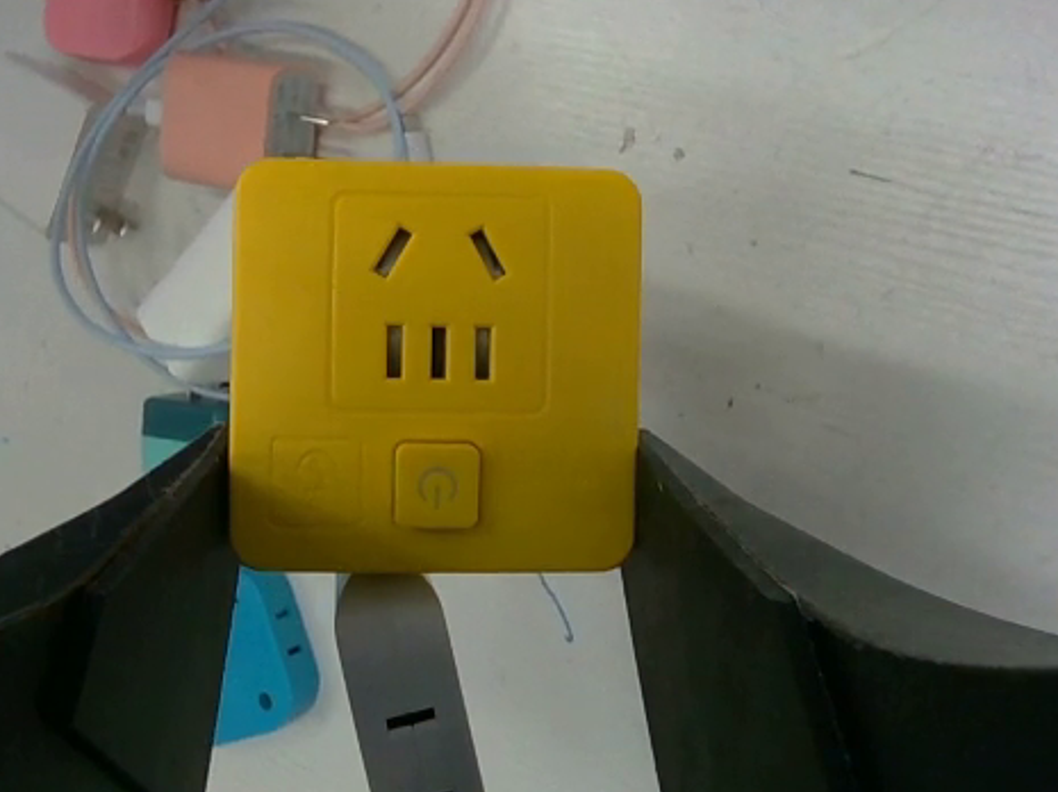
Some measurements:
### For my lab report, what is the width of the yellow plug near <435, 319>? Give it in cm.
I'd estimate 6 centimeters.

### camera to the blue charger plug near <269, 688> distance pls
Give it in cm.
I'd estimate 29 centimeters.

